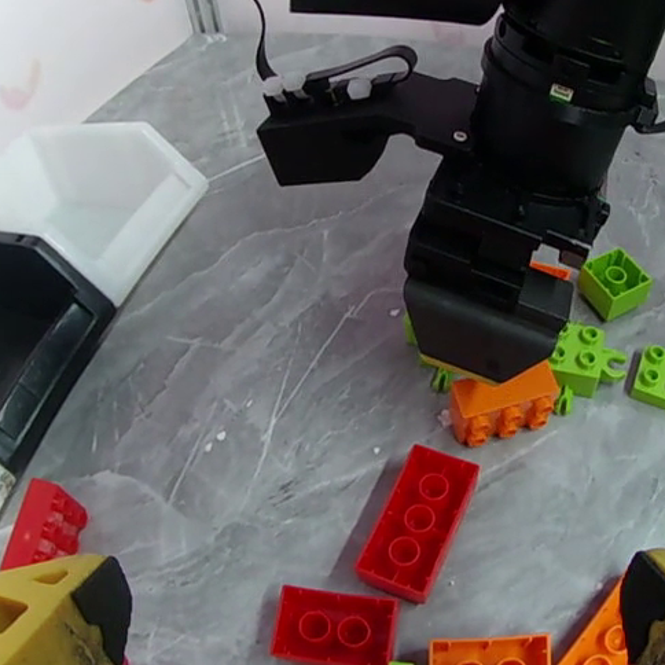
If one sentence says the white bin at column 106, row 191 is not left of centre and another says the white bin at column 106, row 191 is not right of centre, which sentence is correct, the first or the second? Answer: The second
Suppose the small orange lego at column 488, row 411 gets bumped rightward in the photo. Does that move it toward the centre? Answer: No
